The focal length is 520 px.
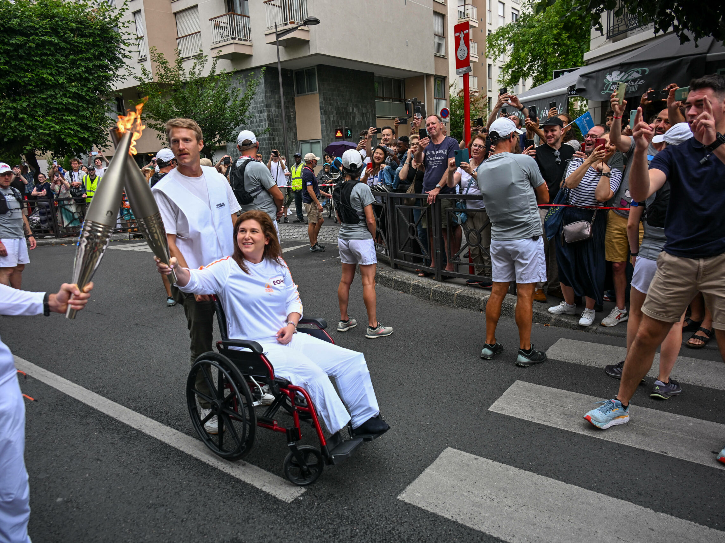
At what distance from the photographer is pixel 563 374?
14.1 ft

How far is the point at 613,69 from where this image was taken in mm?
8714

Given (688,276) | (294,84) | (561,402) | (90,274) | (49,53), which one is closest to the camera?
(90,274)

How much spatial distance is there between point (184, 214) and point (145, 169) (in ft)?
21.9

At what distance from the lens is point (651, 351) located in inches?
130

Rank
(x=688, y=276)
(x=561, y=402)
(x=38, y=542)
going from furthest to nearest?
1. (x=561, y=402)
2. (x=688, y=276)
3. (x=38, y=542)

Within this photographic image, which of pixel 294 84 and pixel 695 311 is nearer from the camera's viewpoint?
pixel 695 311

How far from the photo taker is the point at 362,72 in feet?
89.2

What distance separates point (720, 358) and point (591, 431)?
1992 mm

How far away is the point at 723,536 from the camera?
239 cm

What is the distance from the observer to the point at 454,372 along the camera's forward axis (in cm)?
441

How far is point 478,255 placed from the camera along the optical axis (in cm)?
685

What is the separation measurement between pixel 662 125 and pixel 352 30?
22363 millimetres

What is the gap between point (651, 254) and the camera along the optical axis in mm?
3839

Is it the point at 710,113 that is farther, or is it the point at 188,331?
the point at 188,331

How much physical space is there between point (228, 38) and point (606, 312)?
920 inches

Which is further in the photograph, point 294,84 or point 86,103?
point 294,84

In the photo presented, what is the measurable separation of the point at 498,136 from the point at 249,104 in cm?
2106

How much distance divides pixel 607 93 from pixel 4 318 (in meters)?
10.1

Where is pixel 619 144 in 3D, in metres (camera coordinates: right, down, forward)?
(1.73, -0.86, 3.47)

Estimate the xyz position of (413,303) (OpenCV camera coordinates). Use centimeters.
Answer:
(66, 42, 667)

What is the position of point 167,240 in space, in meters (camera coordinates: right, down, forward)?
(-1.22, -0.20, 3.22)

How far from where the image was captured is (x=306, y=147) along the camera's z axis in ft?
86.5
